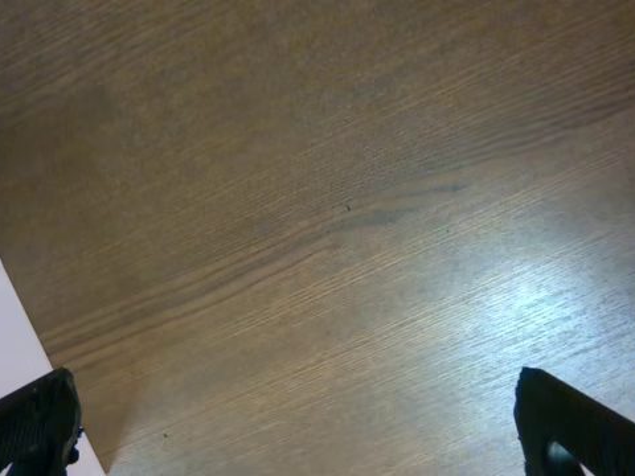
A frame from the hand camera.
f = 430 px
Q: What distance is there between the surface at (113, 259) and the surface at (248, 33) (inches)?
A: Estimated: 7.0 inches.
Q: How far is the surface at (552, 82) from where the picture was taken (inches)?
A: The surface at (552, 82) sits about 11.6 inches away.
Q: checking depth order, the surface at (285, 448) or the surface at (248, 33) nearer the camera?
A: The surface at (248, 33), it seems.
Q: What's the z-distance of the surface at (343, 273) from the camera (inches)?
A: Looks like 12.0 inches.
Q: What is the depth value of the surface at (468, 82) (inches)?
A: It's 11.5 inches away.
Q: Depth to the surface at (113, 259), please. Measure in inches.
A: Estimated at 11.4 inches.
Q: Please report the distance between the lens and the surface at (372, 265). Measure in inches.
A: Maybe 12.0 inches.
